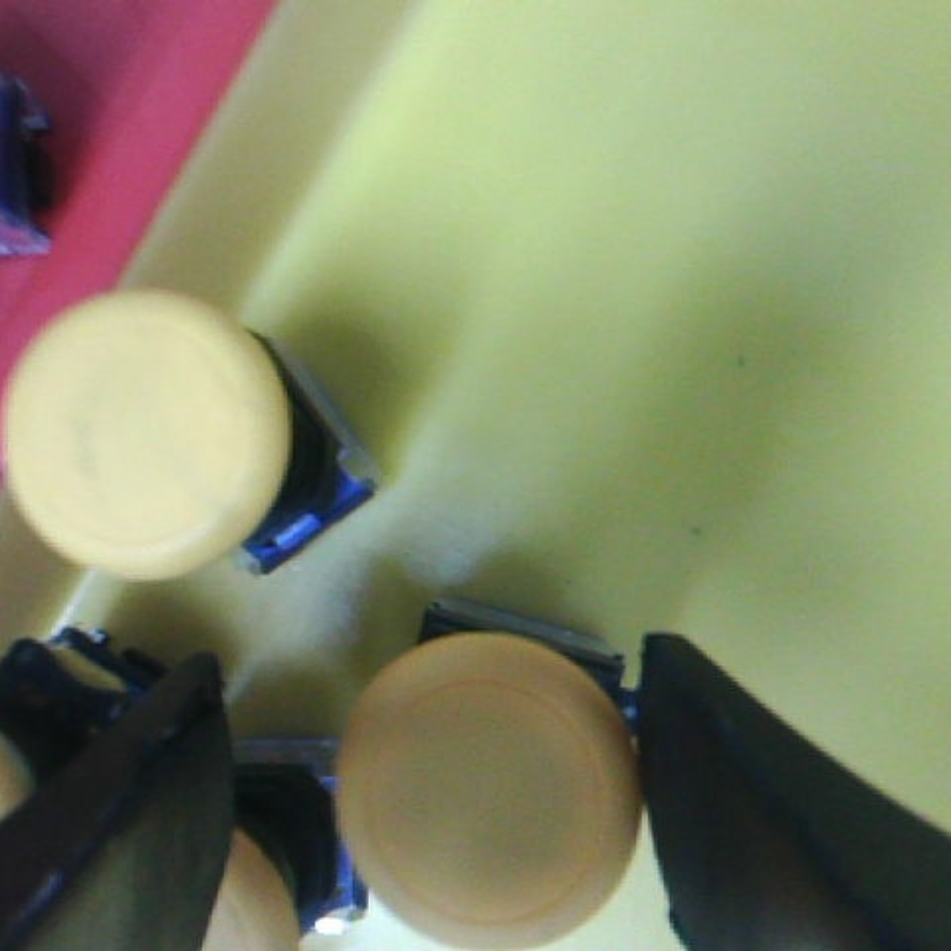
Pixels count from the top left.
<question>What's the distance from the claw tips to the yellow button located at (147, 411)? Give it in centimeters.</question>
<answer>5.5 centimeters</answer>
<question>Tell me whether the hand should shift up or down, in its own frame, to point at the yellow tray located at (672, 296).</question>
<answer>Up</answer>
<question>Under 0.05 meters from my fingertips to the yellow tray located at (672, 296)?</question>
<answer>No</answer>
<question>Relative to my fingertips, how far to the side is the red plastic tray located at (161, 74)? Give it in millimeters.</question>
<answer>Left by 50 millimeters</answer>
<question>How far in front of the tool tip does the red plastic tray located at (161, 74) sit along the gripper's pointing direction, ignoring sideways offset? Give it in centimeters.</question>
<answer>9.0 centimeters</answer>
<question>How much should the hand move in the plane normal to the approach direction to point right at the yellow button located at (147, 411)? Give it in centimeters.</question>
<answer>Left by 3.9 centimeters; up by 3.1 centimeters</answer>
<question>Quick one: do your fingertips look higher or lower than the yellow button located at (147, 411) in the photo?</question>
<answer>Lower</answer>
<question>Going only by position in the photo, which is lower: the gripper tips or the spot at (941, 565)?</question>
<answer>The gripper tips</answer>
